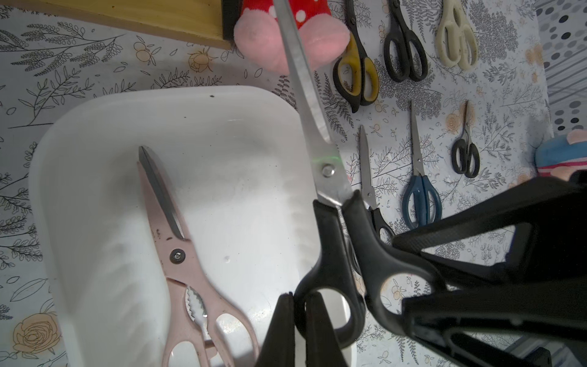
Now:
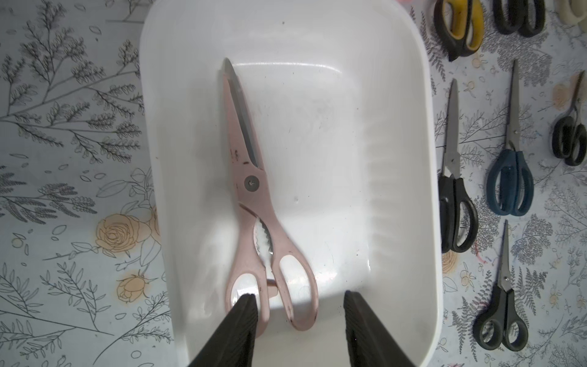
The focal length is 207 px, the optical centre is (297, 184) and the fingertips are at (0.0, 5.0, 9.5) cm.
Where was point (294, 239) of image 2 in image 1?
[228, 296]
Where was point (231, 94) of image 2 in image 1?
[148, 178]
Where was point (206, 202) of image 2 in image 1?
[132, 283]
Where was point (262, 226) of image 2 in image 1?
[193, 293]
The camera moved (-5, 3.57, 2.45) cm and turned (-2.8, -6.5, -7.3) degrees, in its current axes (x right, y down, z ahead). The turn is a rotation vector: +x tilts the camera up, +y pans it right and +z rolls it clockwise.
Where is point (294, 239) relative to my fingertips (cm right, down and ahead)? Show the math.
Same point in image 1: (228, 296)
Lens distortion: small
Without the rotation = (228, 296) rotated by (2.8, 6.5, 7.3) degrees = (242, 272)
Disparity in x = 242 - 294 = -52 px
Pixels from centre = 242 - 297 = -55 px
Depth = (focal length · move right - pixels from centre · move ahead) / disparity = (207 · (-5) - (-55) · 2.45) / (-52) = (-1035 - (-134.75)) / (-52) = -900.25 / (-52) = 17.3 cm
Right of the camera ≈ -0.2 cm
Down from the camera ≈ 4.3 cm
From the fingertips = (right, down, depth) - fingertips = (-0.2, 4.3, 17.3) - (0.0, 5.0, 9.5) = (-0.2, -0.7, 7.8) cm
If I closed now, would that point be between the fingertips? no
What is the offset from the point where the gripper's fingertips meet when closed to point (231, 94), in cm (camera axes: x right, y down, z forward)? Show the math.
Same point in image 1: (148, 178)
Lens distortion: small, but non-square pixels can throw off triangulation
Estimated depth ≈ 15.8 cm
Right of the camera ≈ -5.0 cm
Down from the camera ≈ -6.4 cm
From the fingertips = (right, down, depth) - fingertips = (-5.0, -6.4, 15.8) - (0.0, 5.0, 9.5) = (-5.0, -11.4, 6.3) cm
If I closed now, would that point be between the fingertips? no
